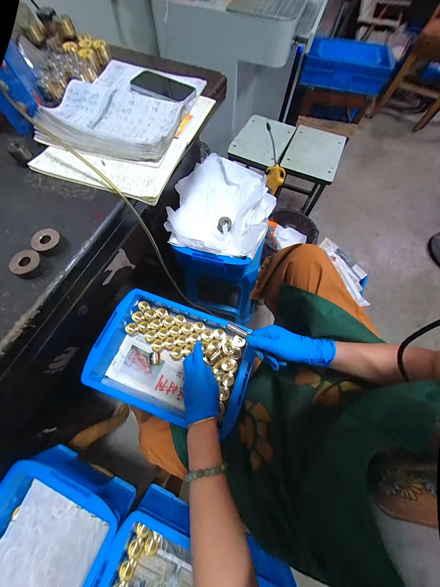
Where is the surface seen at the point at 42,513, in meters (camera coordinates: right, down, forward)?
(-0.372, 0.462, 0.398)

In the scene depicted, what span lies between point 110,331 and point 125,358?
0.084m

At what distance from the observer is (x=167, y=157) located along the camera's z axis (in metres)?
0.375

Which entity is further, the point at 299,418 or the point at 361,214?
the point at 361,214

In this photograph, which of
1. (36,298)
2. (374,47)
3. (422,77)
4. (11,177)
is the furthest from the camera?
(422,77)

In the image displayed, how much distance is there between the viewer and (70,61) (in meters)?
0.455

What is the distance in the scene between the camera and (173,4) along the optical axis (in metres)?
0.713

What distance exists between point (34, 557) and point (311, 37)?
1783 millimetres

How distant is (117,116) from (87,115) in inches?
2.61

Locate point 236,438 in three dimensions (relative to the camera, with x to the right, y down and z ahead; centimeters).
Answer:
(3.4, 29.5, 38.6)

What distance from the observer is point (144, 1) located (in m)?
0.833

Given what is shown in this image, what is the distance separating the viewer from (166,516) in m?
0.367

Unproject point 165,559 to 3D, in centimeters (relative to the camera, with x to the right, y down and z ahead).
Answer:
(-11.3, 54.9, 39.1)

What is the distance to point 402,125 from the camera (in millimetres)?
1739

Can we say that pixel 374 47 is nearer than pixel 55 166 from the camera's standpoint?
No

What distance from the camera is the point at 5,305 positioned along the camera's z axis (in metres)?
0.263

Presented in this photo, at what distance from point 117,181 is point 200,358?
1.233 feet

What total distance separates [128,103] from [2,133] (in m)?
0.272

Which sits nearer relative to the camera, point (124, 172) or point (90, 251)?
point (90, 251)

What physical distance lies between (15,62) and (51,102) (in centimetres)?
9.6

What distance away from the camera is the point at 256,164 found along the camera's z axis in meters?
0.849

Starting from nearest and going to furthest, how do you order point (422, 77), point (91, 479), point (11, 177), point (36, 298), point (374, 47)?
point (36, 298) < point (11, 177) < point (91, 479) < point (374, 47) < point (422, 77)

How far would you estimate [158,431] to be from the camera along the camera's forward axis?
1.410ft
